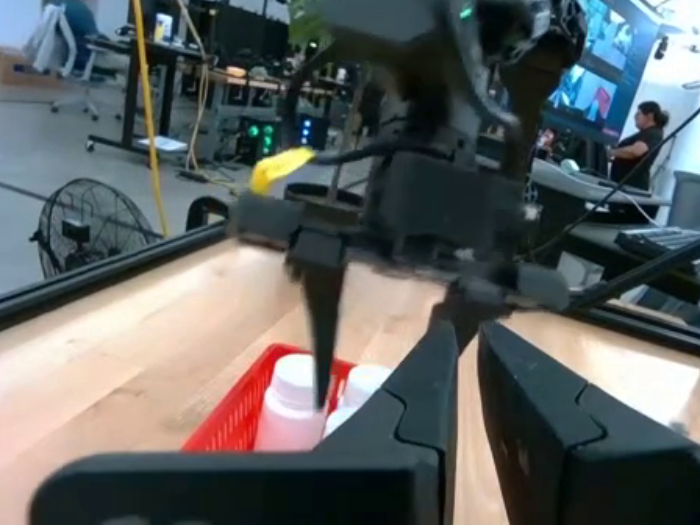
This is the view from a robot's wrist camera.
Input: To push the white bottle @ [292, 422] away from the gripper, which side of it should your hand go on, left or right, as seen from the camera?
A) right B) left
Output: A) right
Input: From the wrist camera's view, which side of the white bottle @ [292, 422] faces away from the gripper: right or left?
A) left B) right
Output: A) left
